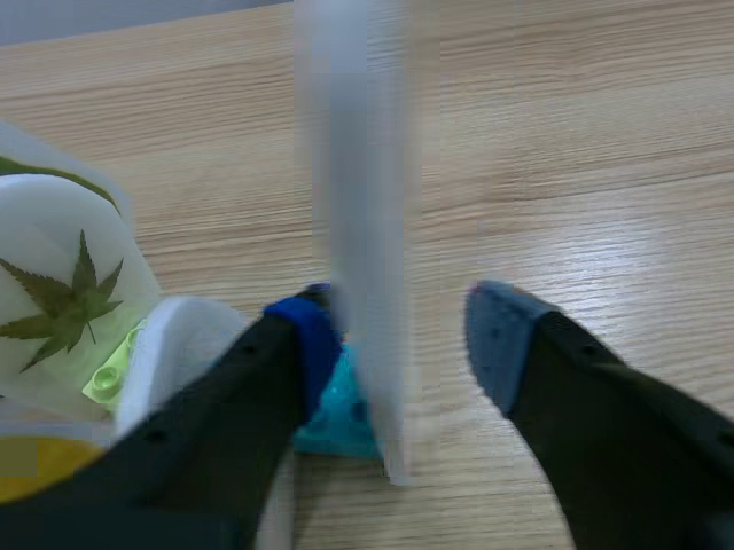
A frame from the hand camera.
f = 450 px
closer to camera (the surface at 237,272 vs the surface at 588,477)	the surface at 588,477
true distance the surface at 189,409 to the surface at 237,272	13 centimeters
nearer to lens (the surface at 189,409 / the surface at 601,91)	the surface at 189,409
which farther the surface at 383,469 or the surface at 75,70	the surface at 75,70
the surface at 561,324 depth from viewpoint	11 centimeters
